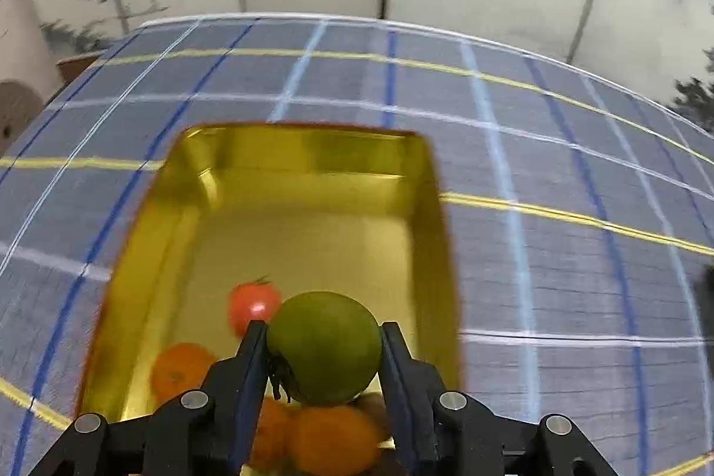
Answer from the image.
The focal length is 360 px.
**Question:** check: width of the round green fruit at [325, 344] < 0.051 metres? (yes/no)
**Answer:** yes

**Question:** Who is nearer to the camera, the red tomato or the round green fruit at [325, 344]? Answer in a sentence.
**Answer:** In the comparison between the red tomato and the round green fruit at [325, 344], the closer to the camera is the round green fruit.

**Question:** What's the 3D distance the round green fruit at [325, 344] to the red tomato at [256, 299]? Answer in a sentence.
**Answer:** The estimated distance from the red tomato at [256, 299] to the round green fruit at [325, 344] is 0.09 metres.

